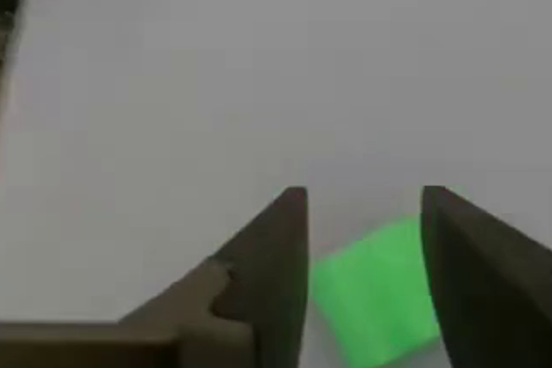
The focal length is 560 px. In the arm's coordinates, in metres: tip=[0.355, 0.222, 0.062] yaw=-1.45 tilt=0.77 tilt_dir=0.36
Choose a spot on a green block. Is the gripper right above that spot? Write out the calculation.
Green block: at (370, 289)
Going straight down, the gripper lands at: (389, 245)
Offset right in the picture ≈ -0.006 m
Offset up in the picture ≈ -0.012 m
Picture right, in the arm's axes = (cos(yaw), sin(yaw)) = (cos(-1.45), sin(-1.45)) = (0.121, -0.993)
Picture up, in the arm's axes = (-sin(yaw), cos(yaw)) = (0.993, 0.121)
Move = offset right × picture right + offset up × picture up = -0.006 × (0.121, -0.993) + (-0.012) × (0.993, 0.121) = (-0.013, 0.005) m
New position = tip + move = (0.355, 0.222) + (-0.013, 0.005) = (0.342, 0.227) m
Distance to move = √((-0.013)² + 0.005²) = 0.014 m
Lined up (within 0.02 m)? 0.014 < 0.02, so yes
